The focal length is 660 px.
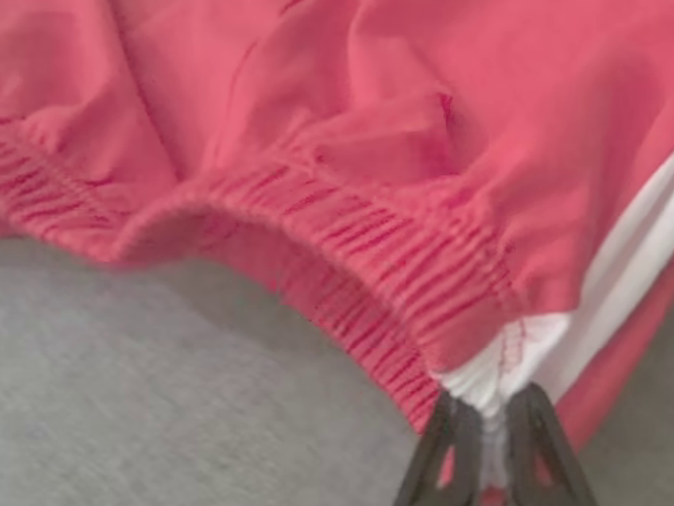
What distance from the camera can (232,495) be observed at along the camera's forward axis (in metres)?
0.14

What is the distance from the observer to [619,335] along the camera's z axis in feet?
0.37

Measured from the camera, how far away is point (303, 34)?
18.6cm

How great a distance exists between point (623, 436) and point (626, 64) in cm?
8.1

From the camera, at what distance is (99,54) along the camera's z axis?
0.19 metres

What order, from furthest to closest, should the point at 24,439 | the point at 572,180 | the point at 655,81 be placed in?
the point at 24,439
the point at 655,81
the point at 572,180

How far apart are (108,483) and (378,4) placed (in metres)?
0.14

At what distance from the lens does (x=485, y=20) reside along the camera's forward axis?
186mm

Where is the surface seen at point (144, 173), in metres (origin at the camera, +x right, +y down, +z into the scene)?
(-0.044, -0.018, 0.175)

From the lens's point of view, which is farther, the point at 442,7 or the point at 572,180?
the point at 442,7

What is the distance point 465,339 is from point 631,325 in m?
0.04

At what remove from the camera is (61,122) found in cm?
17.4

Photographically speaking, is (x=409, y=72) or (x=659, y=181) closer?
(x=659, y=181)

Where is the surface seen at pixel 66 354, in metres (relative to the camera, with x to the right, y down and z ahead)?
(-0.064, 0.025, 0.175)

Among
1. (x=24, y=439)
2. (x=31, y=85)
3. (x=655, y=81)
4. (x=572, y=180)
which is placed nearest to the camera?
(x=572, y=180)

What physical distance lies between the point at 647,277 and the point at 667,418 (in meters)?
0.03

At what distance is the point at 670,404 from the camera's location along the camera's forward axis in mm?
125

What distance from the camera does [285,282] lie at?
15.3 cm

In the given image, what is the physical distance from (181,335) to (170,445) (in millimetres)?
28

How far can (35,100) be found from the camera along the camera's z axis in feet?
0.61

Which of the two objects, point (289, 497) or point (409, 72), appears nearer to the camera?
point (289, 497)

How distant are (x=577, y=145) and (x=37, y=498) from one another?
0.14m

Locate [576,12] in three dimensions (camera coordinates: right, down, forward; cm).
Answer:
(6.3, -6.4, 17.5)
